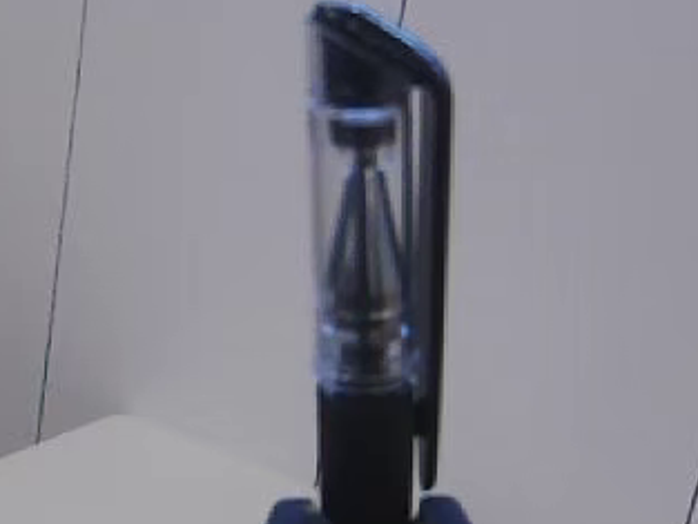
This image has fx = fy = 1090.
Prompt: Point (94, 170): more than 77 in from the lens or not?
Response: no

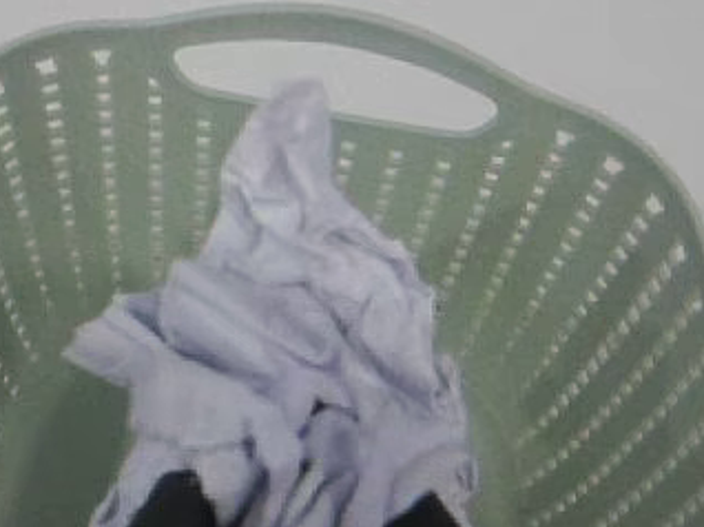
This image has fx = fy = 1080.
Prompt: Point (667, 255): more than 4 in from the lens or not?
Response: yes

